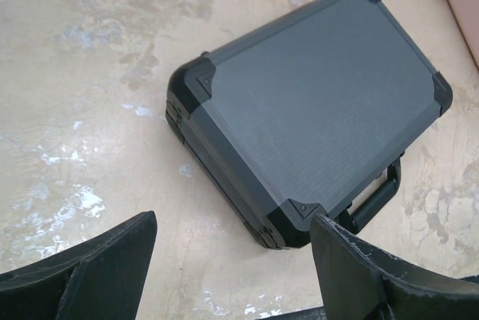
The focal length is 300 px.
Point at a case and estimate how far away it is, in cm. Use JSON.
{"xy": [311, 119], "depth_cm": 31.6}
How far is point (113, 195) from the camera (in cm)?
33.5
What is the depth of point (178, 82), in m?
0.288
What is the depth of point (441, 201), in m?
0.466
